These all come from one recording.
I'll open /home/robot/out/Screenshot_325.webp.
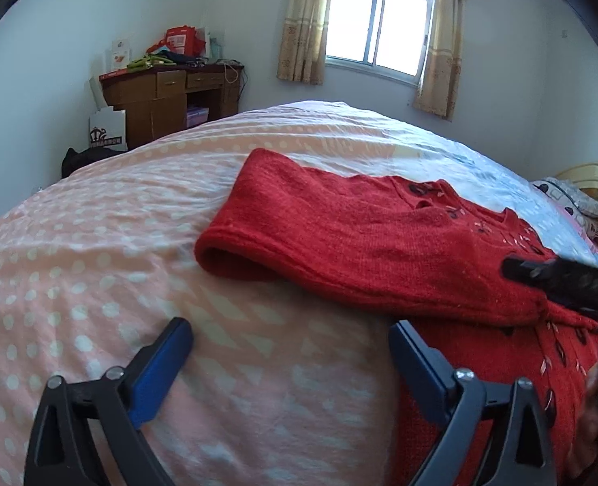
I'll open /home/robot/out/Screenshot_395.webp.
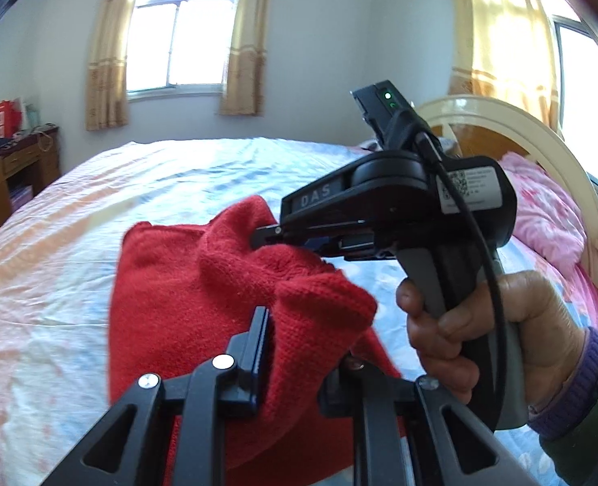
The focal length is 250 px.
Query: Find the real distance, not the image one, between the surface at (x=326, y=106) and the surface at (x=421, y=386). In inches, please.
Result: It's about 97.3 inches.
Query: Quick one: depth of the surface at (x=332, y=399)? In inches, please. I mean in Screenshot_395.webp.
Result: 2.7 inches from the camera.
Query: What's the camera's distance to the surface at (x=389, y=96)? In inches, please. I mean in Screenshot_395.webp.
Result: Estimated at 6.5 inches.
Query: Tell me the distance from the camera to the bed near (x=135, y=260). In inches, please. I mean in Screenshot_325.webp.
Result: Around 4.9 inches.
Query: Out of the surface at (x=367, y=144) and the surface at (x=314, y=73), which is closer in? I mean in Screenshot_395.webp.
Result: It looks like the surface at (x=367, y=144) is nearer.
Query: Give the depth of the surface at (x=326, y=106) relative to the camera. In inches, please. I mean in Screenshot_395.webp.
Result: Around 83.3 inches.
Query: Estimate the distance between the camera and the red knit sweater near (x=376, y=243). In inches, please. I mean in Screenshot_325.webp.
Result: Looks like 6.1 inches.
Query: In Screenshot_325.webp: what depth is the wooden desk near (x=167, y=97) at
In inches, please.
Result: The camera is 48.4 inches from the wooden desk near (x=167, y=97).
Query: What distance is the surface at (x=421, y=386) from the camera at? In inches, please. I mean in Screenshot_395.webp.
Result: It's 2.5 inches away.
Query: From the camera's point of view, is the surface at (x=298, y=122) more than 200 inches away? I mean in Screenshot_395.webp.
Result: no
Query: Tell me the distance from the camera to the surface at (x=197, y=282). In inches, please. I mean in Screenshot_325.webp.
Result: Roughly 4.8 inches.
